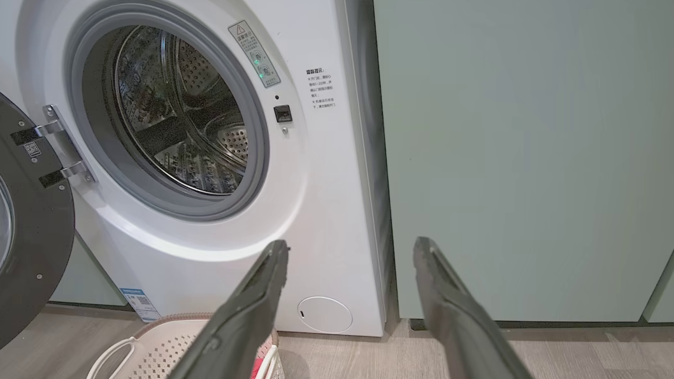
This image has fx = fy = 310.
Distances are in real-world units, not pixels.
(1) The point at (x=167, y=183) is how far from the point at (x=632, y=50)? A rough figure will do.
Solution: 74 centimetres.
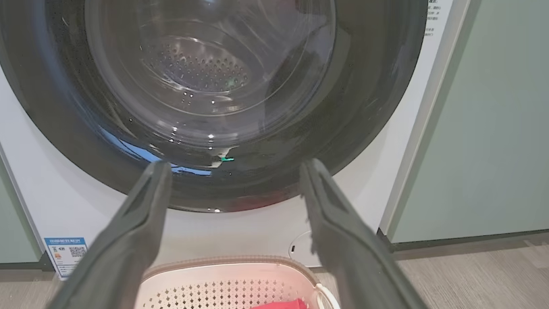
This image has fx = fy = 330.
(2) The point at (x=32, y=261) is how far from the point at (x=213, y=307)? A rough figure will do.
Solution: 34 centimetres.
